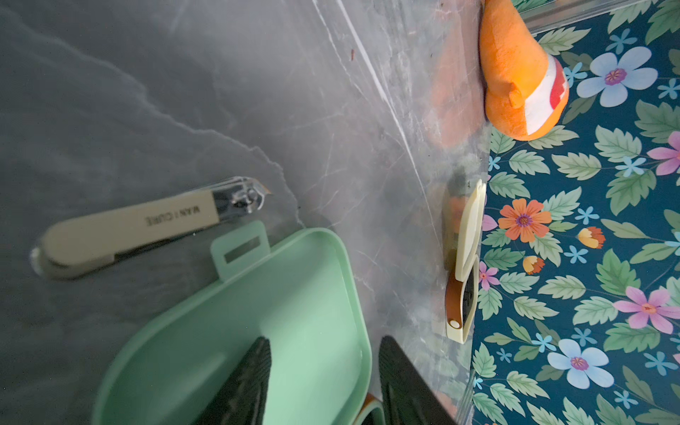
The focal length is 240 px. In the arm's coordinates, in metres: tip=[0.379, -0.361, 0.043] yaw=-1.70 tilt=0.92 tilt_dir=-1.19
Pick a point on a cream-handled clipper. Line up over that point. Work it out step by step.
Cream-handled clipper: at (86, 242)
Spot straight below the gripper: (287, 325)
Offset right in the picture ≈ -0.065 m
Offset up in the picture ≈ 0.047 m
Picture right, in the arm's axes = (cos(yaw), sin(yaw)) = (cos(-1.70), sin(-1.70)) = (-0.129, -0.992)
Picture up, in the arm's axes = (-sin(yaw), cos(yaw)) = (0.992, -0.129)
Move = offset right × picture right + offset up × picture up = -0.065 × (-0.129, -0.992) + 0.047 × (0.992, -0.129) = (0.055, 0.058) m
New position = tip + move = (0.379, -0.361) + (0.055, 0.058) = (0.434, -0.303) m
Length of the move = √(0.055² + 0.058²) = 0.080 m
Lined up before the move (within 0.02 m)? 0.080 ≥ 0.02, so no
